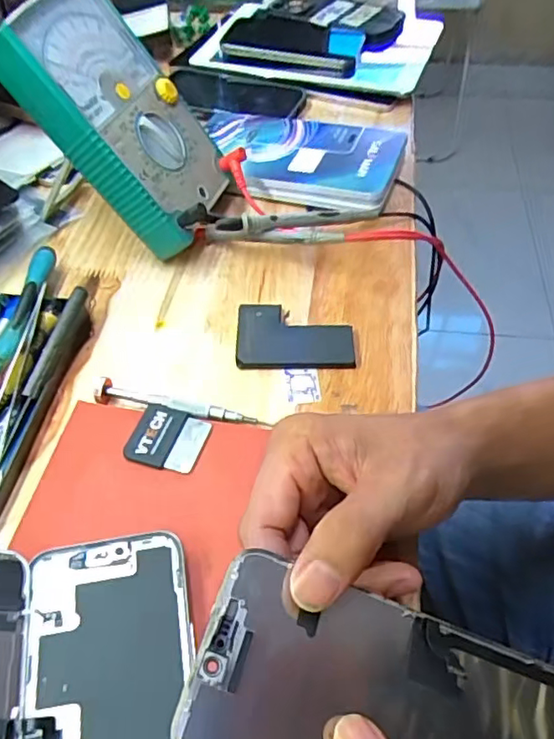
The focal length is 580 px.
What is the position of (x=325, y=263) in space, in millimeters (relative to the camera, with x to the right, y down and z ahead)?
(36, -79, 448)

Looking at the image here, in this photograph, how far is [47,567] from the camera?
268 mm

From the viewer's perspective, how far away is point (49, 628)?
0.249m

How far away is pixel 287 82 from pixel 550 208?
5.213ft

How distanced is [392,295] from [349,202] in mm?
93

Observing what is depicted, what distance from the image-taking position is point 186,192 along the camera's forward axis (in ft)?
1.420

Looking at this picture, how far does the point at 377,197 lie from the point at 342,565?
0.345 m

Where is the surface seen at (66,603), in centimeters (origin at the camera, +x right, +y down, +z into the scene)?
(-9.8, 10.8, 25.6)

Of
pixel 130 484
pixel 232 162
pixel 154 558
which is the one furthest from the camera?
pixel 232 162

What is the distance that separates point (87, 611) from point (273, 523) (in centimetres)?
10.5

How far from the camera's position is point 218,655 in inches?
7.40

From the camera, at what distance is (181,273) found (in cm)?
43.3

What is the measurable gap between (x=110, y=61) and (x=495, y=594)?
476 millimetres

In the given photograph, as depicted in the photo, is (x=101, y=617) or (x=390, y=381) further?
(x=390, y=381)

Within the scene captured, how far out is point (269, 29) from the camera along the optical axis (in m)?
0.659

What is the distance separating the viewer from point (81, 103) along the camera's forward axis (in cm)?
38.2

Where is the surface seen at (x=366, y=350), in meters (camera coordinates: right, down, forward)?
(0.058, -0.012, 0.384)

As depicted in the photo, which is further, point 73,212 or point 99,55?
point 73,212

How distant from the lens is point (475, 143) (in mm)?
1989

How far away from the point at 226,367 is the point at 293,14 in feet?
1.711

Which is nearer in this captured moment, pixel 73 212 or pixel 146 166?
pixel 146 166

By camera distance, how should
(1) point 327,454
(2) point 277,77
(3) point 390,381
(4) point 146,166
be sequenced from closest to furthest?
(1) point 327,454 → (3) point 390,381 → (4) point 146,166 → (2) point 277,77

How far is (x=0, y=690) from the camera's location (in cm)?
22.6
